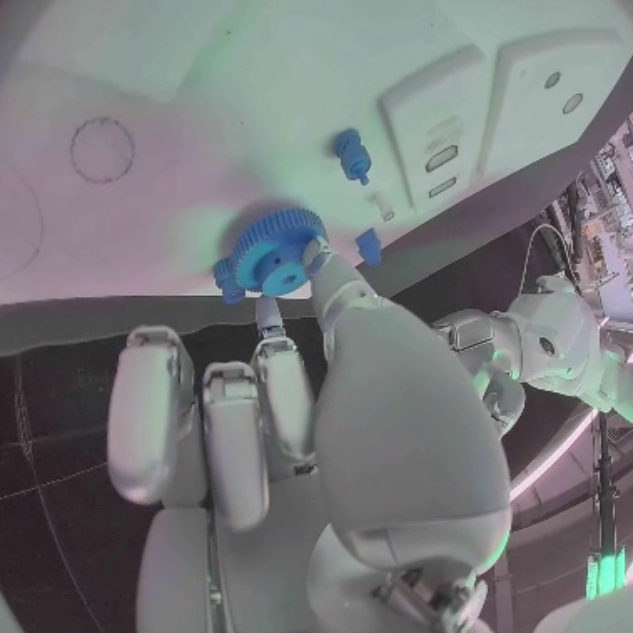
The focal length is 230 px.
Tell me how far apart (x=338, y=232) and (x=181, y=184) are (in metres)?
0.126

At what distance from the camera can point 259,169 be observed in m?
0.095

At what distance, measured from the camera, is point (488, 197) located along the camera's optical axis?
0.211 metres

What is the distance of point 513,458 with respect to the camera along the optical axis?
828 millimetres

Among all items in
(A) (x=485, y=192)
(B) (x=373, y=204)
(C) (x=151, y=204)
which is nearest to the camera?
(C) (x=151, y=204)

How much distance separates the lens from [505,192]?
0.210 meters

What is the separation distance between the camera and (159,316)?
0.553 feet

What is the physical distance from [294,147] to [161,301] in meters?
0.133

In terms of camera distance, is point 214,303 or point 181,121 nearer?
point 181,121

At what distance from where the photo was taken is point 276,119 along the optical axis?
76 millimetres

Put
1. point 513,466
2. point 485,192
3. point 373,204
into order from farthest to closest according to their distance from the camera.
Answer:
point 513,466 → point 485,192 → point 373,204

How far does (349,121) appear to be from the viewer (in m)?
0.088

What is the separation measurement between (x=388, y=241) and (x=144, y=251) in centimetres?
22.4

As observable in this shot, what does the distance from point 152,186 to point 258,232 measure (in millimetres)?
57

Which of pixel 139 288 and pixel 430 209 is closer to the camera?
pixel 139 288

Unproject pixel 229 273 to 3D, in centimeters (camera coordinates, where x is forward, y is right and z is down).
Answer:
(14.1, -5.7, -2.3)

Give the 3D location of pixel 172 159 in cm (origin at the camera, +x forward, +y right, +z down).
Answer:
(6.9, -5.5, -4.8)

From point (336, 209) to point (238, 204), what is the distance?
2.73 inches

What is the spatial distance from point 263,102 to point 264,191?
0.142 ft

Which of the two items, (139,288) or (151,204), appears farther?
(139,288)

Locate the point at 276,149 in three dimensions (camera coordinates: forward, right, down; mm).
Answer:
(89, -18, -59)

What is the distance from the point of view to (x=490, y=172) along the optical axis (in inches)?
5.81

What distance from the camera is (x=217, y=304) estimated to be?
20.6 cm
